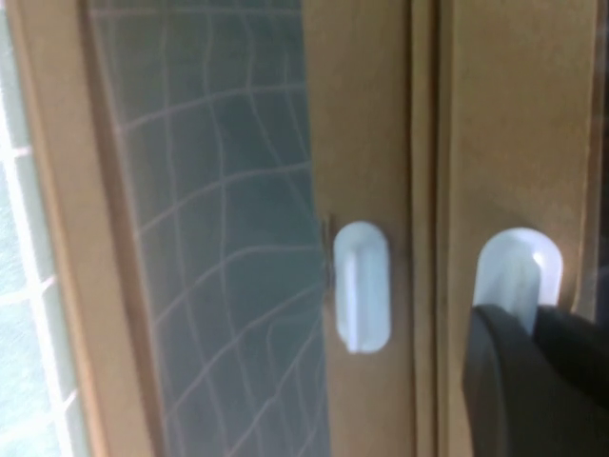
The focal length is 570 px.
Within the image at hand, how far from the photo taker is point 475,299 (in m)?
0.125

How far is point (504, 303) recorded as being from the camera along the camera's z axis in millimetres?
119

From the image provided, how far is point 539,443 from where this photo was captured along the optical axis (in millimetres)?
45

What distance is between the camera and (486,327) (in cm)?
9.7

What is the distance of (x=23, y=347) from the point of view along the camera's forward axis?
211 mm
